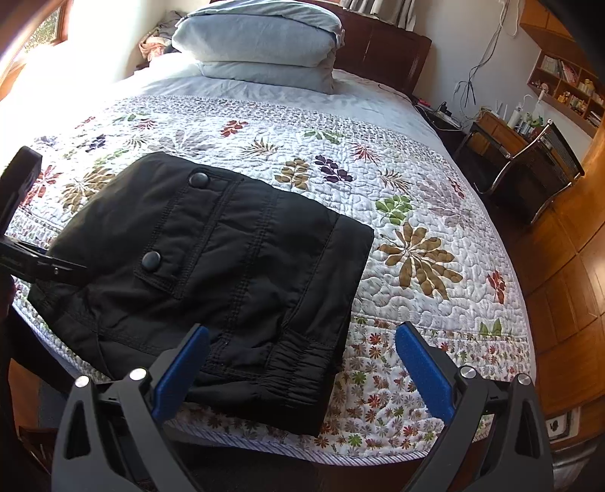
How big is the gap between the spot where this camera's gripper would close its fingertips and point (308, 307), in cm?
3.4

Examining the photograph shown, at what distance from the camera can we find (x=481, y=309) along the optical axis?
27.9cm

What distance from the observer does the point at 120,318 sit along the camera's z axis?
13.5 centimetres

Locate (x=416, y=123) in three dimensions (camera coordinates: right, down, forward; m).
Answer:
(0.540, -0.636, 0.867)

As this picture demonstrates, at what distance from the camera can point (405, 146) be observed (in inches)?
23.72

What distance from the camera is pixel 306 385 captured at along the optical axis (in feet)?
0.449

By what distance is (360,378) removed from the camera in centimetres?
21.2

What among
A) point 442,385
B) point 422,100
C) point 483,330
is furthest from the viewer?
point 422,100

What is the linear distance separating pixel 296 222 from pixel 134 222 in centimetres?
14.9

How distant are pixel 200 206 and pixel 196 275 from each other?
2.43 inches

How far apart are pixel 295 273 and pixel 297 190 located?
225 mm

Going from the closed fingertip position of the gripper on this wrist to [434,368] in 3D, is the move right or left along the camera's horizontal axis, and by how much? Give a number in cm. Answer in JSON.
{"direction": "right", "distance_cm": 4.9}

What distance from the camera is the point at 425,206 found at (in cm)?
41.8

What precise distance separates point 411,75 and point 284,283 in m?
2.089

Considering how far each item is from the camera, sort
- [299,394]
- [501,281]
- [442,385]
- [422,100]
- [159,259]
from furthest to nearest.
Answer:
[422,100] > [501,281] > [159,259] > [299,394] > [442,385]

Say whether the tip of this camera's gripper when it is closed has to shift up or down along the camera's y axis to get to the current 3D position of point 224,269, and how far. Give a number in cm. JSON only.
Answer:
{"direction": "up", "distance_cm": 2.8}

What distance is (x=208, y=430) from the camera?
156mm

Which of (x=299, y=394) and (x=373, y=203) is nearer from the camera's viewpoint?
(x=299, y=394)

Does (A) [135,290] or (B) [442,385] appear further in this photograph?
(A) [135,290]

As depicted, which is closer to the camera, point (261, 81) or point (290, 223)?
point (290, 223)

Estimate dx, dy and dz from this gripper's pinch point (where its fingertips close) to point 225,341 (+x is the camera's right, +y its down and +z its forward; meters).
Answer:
(-0.055, 0.022, 0.018)

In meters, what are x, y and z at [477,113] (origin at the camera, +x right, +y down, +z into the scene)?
(1.698, -1.406, 1.431)

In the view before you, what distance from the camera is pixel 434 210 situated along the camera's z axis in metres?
0.415

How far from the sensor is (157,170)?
199 millimetres

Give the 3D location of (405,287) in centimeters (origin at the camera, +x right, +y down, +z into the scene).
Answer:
(13.8, 3.9, 28.8)

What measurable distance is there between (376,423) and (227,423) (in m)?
0.147

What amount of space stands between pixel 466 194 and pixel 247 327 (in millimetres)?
664
